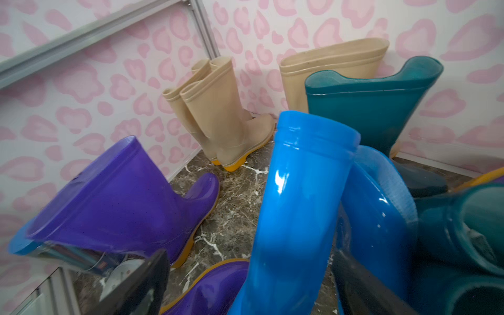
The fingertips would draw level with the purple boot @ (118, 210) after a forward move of 15.1 cm.
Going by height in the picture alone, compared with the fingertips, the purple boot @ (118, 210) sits higher.
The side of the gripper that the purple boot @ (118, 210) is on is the left.
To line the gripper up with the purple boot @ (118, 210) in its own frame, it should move 21.2 cm left and 10.7 cm down.
